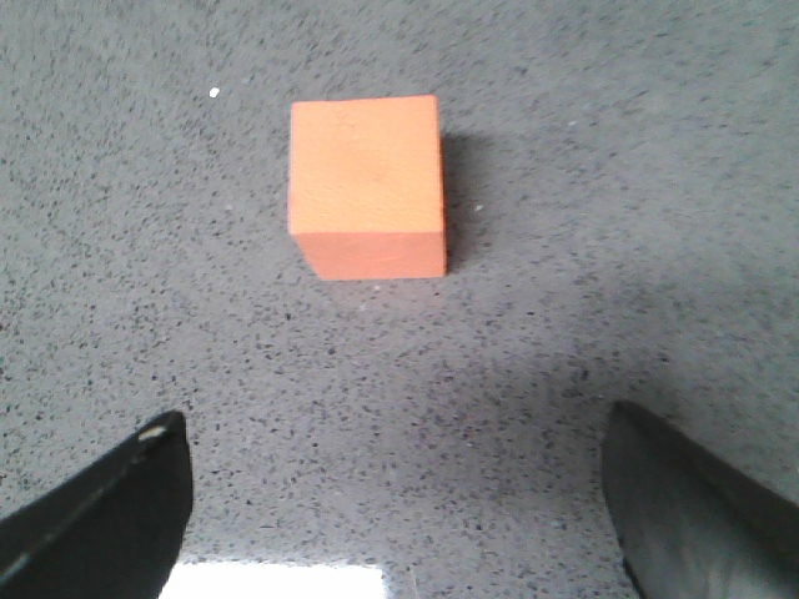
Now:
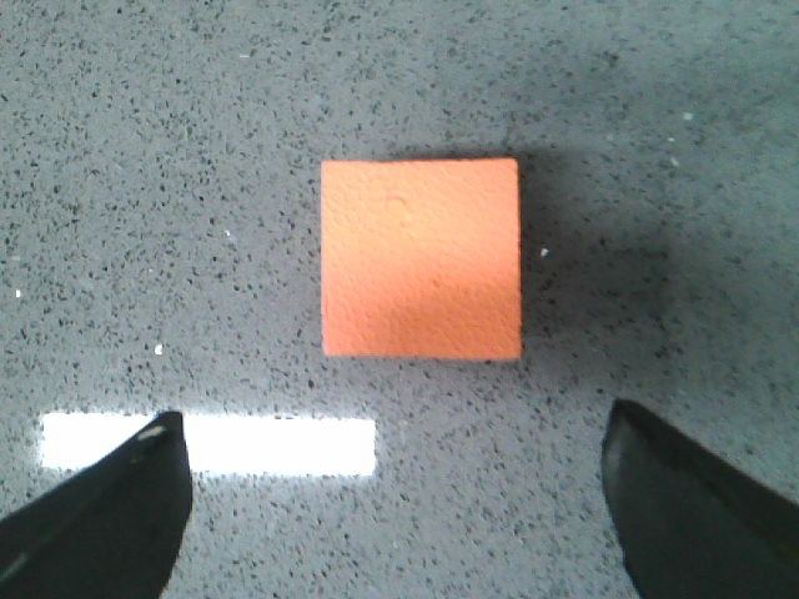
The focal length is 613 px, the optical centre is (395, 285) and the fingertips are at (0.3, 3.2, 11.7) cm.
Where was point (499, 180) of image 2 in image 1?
[421, 109]
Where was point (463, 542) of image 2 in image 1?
[418, 447]
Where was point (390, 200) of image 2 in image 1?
[341, 125]
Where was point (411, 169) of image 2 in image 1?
[357, 104]
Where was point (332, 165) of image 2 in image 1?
[299, 104]
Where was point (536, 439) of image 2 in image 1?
[479, 355]
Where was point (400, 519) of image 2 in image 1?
[362, 428]
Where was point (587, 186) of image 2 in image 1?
[509, 158]
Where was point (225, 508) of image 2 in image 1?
[209, 423]
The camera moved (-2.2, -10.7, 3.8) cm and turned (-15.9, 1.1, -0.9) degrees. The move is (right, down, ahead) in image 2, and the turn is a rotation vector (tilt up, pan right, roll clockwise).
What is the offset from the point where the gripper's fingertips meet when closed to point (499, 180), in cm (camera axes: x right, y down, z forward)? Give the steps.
In image 1: (421, 109)
Lens distortion: small
Corrected for the turn = (421, 109) rotated by (15.9, -1.1, 0.9) degrees = (416, -96)
Disparity in y = -96 - 180 = -276 px
Pixels from centre = -96 - 285 = -381 px
Depth = (focal length * move down - pixels from centre * move ahead) / disparity = (613 * (-10.7) - (-381) * 3.8) / (-276) = (-6559.1 - (-1447.8)) / (-276) = -5111.3 / (-276) = 18.5 cm
Right of the camera = (x - centre x) * depth / focal length = (499 - 395) * 18.5 / 613 = 3.1 cm
Down from the camera = (y - centre y) * depth / focal length = (180 - 285) * 18.5 / 613 = -3.2 cm
Offset = (right, down, depth) - fingertips = (3.1, -3.2, 18.5) - (0.3, 3.2, 11.7) = (2.8, -6.4, 6.8) cm
If I closed now, would that point be between the fingertips? no
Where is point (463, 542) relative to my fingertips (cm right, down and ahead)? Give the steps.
In image 1: (418, 447)
Lens distortion: small
Corrected for the turn = (418, 447) rotated by (15.9, -1.1, 0.9) degrees = (404, 273)
Disparity in y = 273 - 542 = -269 px
Pixels from centre = 273 - 285 = -12 px
Depth = (focal length * move down - pixels from centre * move ahead) / disparity = (613 * (-10.7) - (-12) * 3.8) / (-269) = (-6559.1 - (-45.6)) / (-269) = -6513.5 / (-269) = 24.2 cm
Right of the camera = (x - centre x) * depth / focal length = (463 - 395) * 24.2 / 613 = 2.7 cm
Down from the camera = (y - centre y) * depth / focal length = (542 - 285) * 24.2 / 613 = 10.1 cm
Offset = (right, down, depth) - fingertips = (2.7, 10.1, 24.2) - (0.3, 3.2, 11.7) = (2.4, 6.9, 12.5) cm
If I closed now, would that point be between the fingertips? no
